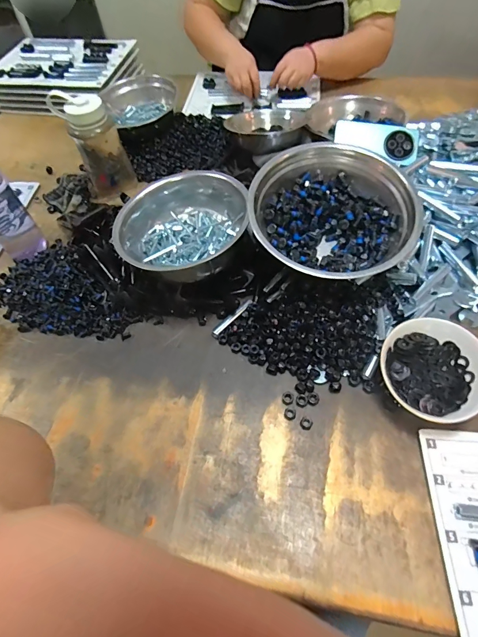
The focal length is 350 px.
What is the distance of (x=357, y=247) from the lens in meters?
0.553

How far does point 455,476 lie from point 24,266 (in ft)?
2.474

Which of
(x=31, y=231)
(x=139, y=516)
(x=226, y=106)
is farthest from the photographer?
(x=226, y=106)

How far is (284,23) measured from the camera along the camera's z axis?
0.987 m

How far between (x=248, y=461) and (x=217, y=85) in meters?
1.041

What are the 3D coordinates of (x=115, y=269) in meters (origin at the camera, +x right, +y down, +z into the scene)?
(-0.220, -0.087, 0.620)

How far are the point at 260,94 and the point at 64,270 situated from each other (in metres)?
0.730

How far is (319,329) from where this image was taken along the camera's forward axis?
517 millimetres

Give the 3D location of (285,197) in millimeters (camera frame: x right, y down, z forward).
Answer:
(78, -201, 582)

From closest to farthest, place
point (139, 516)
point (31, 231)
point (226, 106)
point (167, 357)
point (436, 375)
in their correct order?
point (139, 516) < point (436, 375) < point (167, 357) < point (31, 231) < point (226, 106)

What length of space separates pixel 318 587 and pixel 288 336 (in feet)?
0.996

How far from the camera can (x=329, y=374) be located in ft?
1.671

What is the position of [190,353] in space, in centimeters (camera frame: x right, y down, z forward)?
(-7.7, 5.6, 55.5)

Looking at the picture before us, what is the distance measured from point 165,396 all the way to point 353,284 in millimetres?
338

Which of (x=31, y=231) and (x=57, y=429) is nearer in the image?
(x=57, y=429)

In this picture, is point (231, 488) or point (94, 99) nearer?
point (231, 488)

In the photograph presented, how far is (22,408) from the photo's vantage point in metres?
0.518

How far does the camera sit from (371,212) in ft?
1.863

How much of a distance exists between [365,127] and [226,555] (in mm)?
764

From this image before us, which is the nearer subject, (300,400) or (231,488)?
(231,488)

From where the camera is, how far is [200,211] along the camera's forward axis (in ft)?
2.051

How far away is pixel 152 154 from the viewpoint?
2.701ft

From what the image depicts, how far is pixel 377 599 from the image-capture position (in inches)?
14.88
